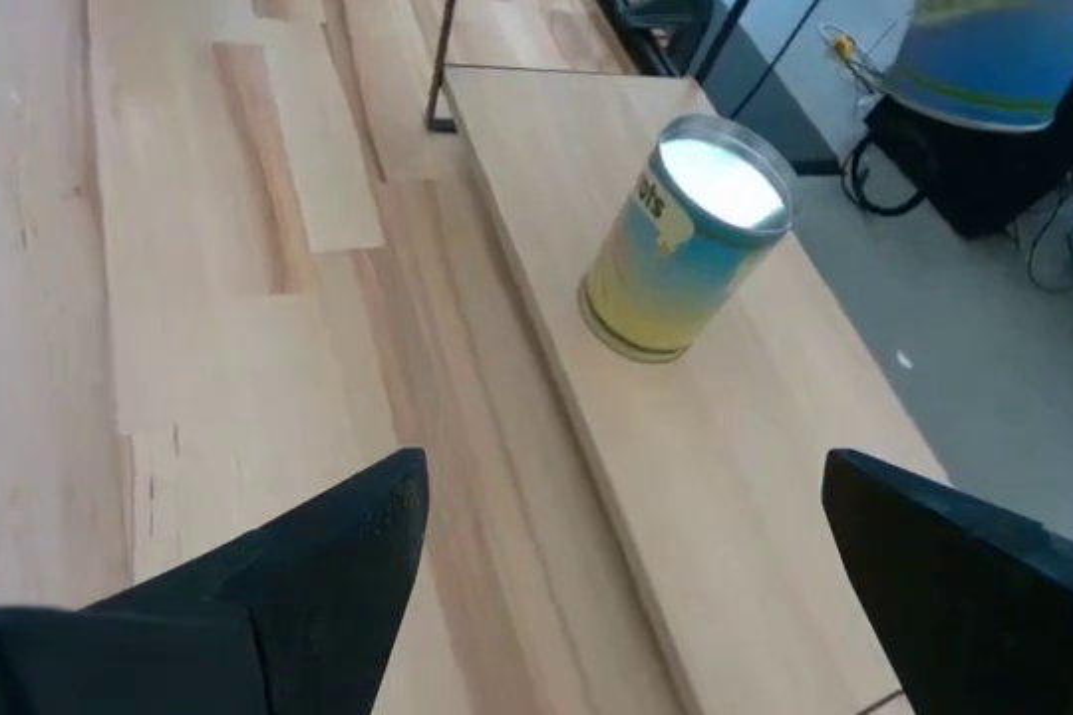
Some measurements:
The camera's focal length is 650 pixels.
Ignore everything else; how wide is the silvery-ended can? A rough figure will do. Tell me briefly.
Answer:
60 mm
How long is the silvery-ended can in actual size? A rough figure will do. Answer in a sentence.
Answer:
It's 118 mm long.
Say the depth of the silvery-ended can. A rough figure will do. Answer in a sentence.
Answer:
That's 252 mm.
